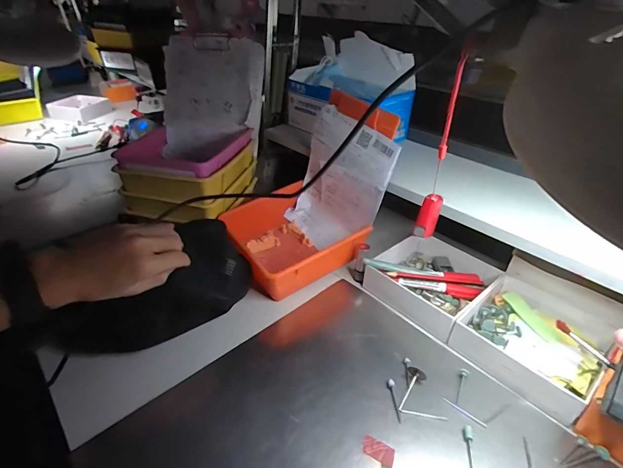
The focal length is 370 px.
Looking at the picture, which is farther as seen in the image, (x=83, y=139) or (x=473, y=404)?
(x=83, y=139)

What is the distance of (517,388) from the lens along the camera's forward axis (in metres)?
0.39

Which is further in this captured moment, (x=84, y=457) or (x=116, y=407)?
(x=116, y=407)

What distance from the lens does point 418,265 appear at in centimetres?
55.3

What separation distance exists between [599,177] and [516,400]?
0.31m

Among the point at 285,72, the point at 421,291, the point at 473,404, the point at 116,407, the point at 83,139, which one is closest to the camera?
the point at 473,404

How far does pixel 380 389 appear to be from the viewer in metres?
0.39

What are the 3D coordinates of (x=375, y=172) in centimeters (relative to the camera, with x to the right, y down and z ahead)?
(8.2, -8.0, 47.9)

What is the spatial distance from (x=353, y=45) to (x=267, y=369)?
539 mm

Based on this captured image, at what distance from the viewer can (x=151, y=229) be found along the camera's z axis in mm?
384

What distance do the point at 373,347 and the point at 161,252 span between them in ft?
0.86

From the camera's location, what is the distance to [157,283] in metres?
0.40

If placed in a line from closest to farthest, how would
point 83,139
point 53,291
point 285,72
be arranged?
point 53,291
point 285,72
point 83,139

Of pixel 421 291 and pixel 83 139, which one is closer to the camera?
pixel 421 291

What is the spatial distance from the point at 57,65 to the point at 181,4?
3.909 feet

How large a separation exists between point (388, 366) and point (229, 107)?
463mm

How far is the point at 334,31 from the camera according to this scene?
65.6 centimetres

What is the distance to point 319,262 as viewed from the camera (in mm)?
495

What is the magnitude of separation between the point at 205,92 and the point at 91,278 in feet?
1.31

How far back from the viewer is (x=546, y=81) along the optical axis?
0.19m

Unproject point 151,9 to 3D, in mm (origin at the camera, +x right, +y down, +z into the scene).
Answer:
(-506, -707, 1137)

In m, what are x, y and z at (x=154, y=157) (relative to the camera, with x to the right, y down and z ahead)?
(-0.262, -0.127, 0.600)

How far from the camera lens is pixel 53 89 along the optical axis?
1686mm
